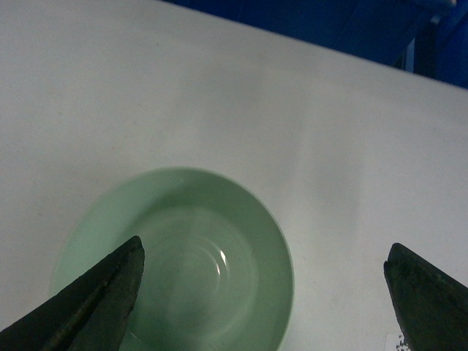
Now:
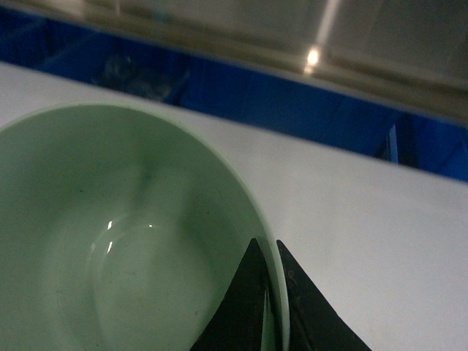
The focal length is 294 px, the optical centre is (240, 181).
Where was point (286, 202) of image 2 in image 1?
[266, 107]
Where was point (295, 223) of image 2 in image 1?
[276, 131]
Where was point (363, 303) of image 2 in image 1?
[348, 221]
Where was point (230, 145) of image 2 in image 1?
[200, 35]
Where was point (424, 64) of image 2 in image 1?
out of view
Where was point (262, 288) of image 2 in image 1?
on the gripper
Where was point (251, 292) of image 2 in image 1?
on the gripper
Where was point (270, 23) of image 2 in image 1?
out of view
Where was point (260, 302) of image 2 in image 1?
on the gripper
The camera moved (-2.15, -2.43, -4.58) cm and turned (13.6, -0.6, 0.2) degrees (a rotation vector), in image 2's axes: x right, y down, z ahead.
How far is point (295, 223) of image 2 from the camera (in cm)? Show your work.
Same point in image 1: (276, 131)
Lens distortion: small
Without the rotation = (276, 131) rotated by (-13.6, 0.6, -0.2) degrees = (279, 201)
Shift in y = 201 - 223 = -22 px
Pixels from centre = 201 - 181 = 20 px
Depth = (focal length · move down - pixels from centre · move ahead) / shift = (294 · (-2.43) - 20 · (-4.58)) / (-22) = (-714.42 - (-91.6)) / (-22) = -622.82 / (-22) = 28.3 cm
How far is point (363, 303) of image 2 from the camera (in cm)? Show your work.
Same point in image 1: (348, 221)
Lens distortion: small
Without the rotation = (348, 221) rotated by (-13.6, 0.6, -0.2) degrees = (359, 296)
Shift in y = 296 - 303 = -7 px, too small to triangulate
Estimated depth ≈ 24.4 cm
